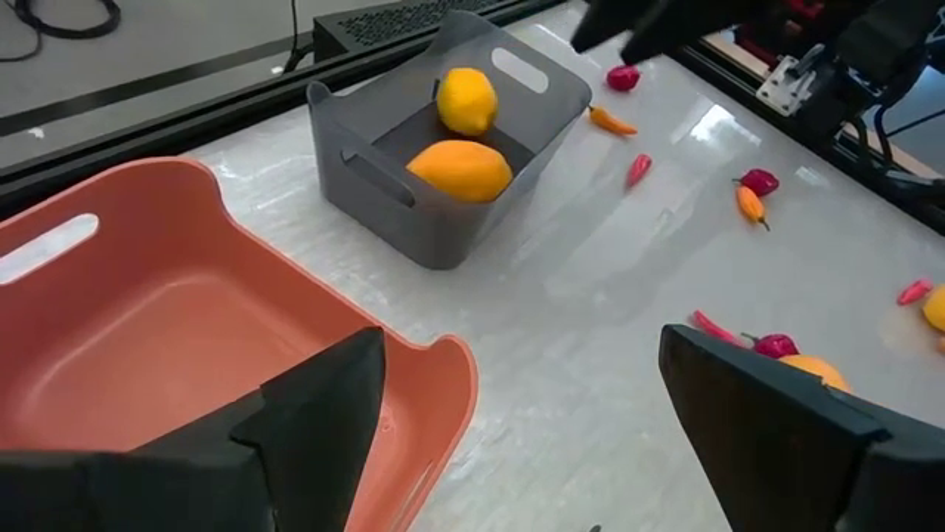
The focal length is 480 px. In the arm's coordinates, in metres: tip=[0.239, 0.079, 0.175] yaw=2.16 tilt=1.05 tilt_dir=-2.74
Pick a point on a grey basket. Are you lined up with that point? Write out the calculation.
Grey basket: pixel (375, 126)
Going straight down, the gripper lands at: (423, 476)
Offset right in the picture ≈ -0.049 m
Offset up in the picture ≈ 0.278 m
Picture right, in the arm's axes = (cos(yaw), sin(yaw)) = (cos(2.16), sin(2.16)) = (-0.556, 0.831)
Picture up, in the arm's axes = (-sin(yaw), cos(yaw)) = (-0.831, -0.556)
Move = offset right · picture right + offset up · picture up = -0.049 · (-0.556, 0.831) + 0.278 · (-0.831, -0.556) = (-0.204, -0.195) m
Target = tip + move = (0.239, 0.079) + (-0.204, -0.195) = (0.035, -0.116) m
Distance to move = √((-0.204)² + (-0.195)²) = 0.282 m
Lined up (within 0.02 m)? 0.282 ≥ 0.02, so no
